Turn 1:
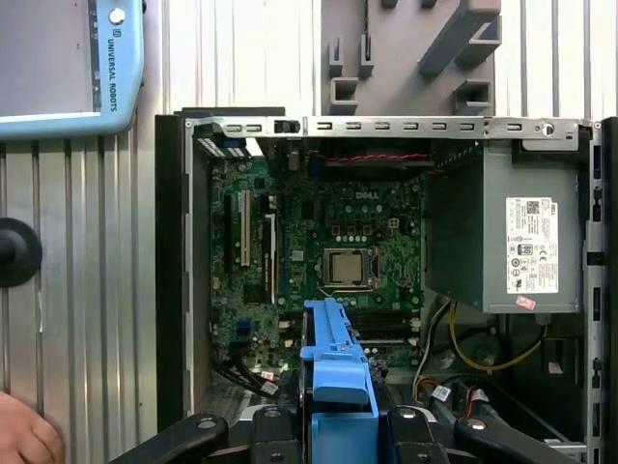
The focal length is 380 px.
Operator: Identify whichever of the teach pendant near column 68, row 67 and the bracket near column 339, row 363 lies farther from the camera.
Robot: The teach pendant.
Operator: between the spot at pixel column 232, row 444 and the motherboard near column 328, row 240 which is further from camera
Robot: The motherboard near column 328, row 240.
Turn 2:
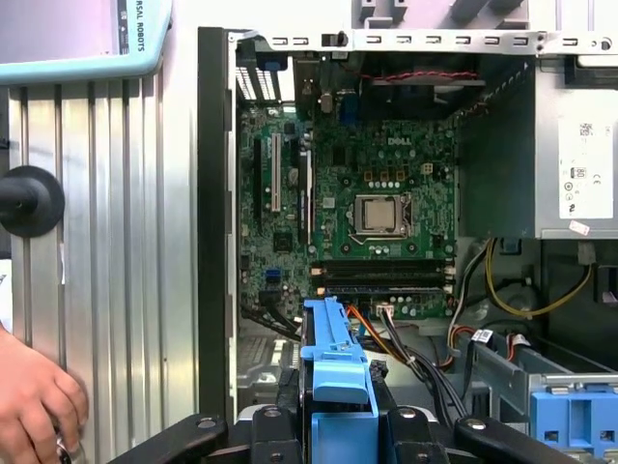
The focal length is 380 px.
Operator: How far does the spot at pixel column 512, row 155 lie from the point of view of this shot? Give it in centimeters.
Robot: Around 32.8 cm.
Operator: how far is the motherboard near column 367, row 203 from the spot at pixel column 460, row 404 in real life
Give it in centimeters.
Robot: Around 22.1 cm.
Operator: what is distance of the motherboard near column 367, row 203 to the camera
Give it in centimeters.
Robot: Around 42.7 cm.
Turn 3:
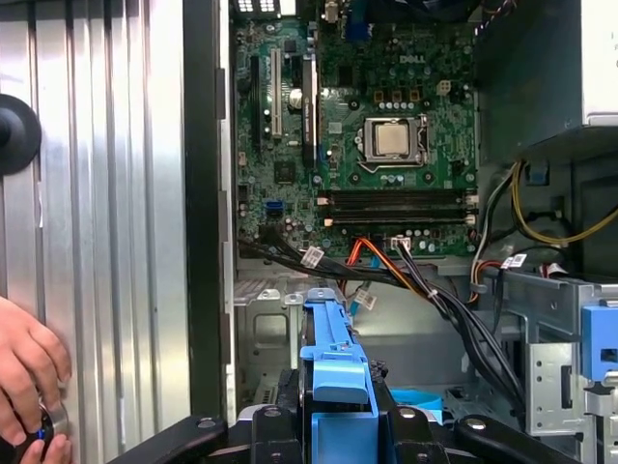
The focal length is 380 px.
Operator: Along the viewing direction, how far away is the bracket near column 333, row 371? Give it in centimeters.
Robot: Around 12.0 cm.
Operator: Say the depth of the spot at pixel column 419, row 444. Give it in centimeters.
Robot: Around 9.4 cm.
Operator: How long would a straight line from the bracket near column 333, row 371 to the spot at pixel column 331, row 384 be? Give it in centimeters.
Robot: Around 0.5 cm.
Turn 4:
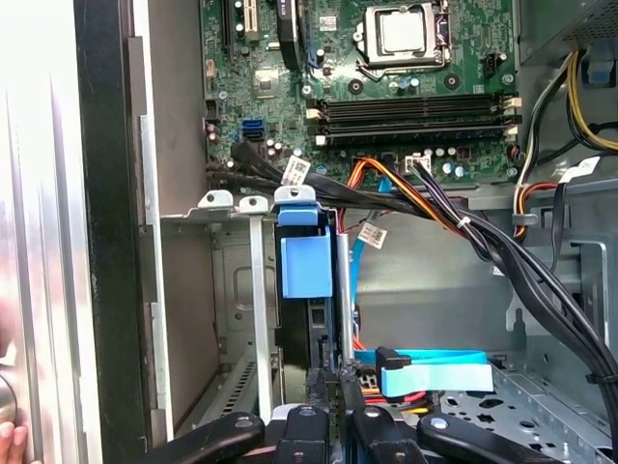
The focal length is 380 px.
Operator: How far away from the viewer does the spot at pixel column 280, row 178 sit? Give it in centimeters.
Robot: Around 24.0 cm.
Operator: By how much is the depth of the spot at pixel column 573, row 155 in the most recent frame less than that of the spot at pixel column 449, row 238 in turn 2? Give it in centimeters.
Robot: 13.3 cm.
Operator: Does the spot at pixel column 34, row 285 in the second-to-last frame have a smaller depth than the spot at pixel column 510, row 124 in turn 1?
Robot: No.
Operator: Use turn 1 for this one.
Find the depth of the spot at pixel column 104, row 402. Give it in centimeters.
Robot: Around 46.1 cm.
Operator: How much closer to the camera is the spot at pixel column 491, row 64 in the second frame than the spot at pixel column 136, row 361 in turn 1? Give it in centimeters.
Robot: 15.5 cm.
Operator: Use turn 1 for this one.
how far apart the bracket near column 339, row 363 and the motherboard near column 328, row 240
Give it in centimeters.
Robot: Around 31.7 cm.
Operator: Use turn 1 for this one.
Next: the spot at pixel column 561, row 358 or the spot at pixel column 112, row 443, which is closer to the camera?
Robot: The spot at pixel column 561, row 358.
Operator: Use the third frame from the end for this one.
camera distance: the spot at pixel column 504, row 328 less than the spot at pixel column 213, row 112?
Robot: No.
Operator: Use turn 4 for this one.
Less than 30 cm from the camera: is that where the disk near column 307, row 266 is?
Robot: Yes.
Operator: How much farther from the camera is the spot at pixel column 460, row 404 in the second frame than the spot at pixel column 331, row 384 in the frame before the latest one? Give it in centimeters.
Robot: 24.2 cm.
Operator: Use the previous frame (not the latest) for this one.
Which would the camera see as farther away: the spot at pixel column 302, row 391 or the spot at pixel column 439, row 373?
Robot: The spot at pixel column 439, row 373.
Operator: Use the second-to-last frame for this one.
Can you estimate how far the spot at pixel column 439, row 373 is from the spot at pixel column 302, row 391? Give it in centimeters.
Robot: Around 32.6 cm.
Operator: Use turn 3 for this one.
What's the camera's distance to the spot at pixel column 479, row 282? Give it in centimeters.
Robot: Around 36.9 cm.
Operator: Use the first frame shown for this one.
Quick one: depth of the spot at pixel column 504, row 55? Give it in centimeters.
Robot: Around 46.2 cm.
